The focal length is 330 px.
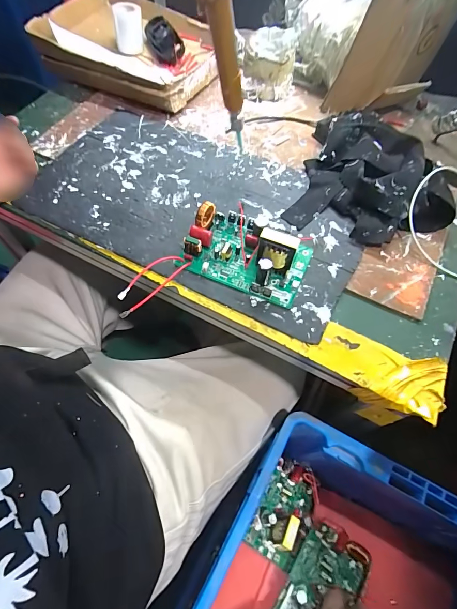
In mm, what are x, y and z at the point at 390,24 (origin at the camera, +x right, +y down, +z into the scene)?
(200, -349, 420)

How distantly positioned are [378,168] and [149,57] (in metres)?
0.466

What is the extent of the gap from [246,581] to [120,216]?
0.591 metres

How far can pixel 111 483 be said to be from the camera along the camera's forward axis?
0.350 meters

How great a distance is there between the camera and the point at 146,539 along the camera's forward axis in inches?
14.12

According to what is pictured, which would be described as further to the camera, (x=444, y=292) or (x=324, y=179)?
(x=324, y=179)

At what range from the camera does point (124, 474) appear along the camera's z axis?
0.364m

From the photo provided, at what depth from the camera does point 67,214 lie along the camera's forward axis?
0.449m

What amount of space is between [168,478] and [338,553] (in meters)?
0.328

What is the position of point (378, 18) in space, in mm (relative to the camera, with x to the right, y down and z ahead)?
(180, -344, 405)

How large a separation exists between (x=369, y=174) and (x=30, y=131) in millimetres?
537

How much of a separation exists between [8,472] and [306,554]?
0.494 meters

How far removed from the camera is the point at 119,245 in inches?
16.62

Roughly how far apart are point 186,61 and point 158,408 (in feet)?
1.892

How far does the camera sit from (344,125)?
18.36 inches

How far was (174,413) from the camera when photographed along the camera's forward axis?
42.5 cm

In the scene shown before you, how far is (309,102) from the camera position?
1.909 feet

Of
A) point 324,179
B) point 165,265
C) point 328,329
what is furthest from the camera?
point 324,179

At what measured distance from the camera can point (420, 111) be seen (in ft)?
1.934

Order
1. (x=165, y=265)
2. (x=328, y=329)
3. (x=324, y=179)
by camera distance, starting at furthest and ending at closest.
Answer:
(x=324, y=179) → (x=165, y=265) → (x=328, y=329)

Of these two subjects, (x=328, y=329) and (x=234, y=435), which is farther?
(x=234, y=435)

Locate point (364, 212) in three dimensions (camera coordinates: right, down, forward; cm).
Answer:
(17.6, -12.0, 43.5)
